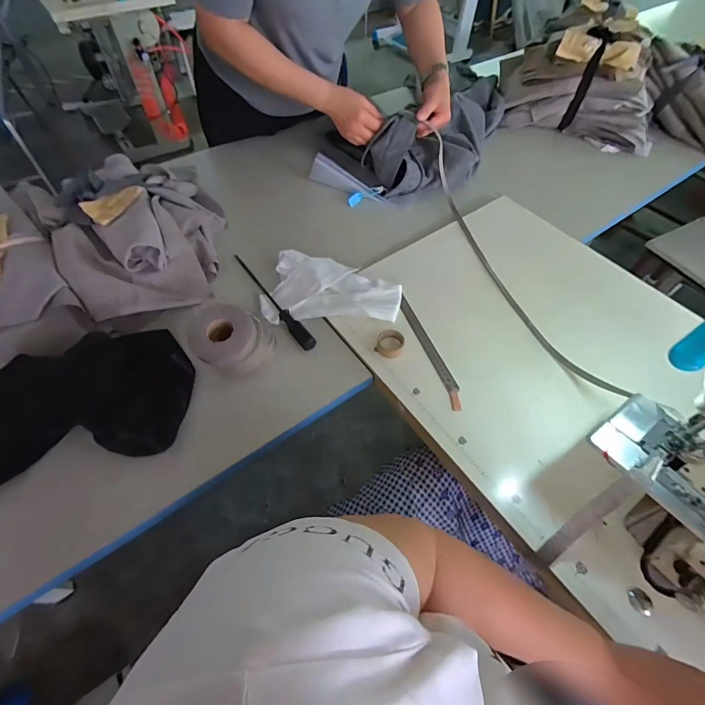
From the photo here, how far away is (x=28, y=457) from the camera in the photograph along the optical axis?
0.521 metres

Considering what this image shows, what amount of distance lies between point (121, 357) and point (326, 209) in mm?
559

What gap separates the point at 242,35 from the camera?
2.200ft

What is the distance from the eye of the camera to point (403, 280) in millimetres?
706

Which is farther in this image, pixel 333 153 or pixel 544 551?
pixel 333 153

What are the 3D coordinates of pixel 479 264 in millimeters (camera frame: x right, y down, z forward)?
(244, -169, 722)

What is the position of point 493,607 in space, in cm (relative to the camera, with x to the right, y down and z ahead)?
(13.3, 24.1, 35.3)

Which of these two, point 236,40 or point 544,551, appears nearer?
point 544,551

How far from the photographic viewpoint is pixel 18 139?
182.6 cm

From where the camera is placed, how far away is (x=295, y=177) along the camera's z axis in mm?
922

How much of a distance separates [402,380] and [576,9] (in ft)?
4.739

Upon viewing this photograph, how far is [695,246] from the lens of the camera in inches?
48.15

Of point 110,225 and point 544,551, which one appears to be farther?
point 110,225

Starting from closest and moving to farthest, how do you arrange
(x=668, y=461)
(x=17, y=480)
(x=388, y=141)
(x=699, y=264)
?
(x=668, y=461) < (x=17, y=480) < (x=388, y=141) < (x=699, y=264)

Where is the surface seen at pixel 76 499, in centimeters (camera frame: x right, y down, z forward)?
(-42.4, 22.6, 57.7)

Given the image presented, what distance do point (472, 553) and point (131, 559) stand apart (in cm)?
85.5

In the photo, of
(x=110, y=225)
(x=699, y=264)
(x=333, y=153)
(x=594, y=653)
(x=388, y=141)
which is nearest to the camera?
(x=594, y=653)

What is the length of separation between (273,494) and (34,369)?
2.577 feet

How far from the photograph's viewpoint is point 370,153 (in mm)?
827

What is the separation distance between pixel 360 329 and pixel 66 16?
209.9 centimetres

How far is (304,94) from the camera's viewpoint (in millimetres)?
756

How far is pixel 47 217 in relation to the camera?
0.699 m

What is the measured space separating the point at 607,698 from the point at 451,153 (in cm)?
90.2
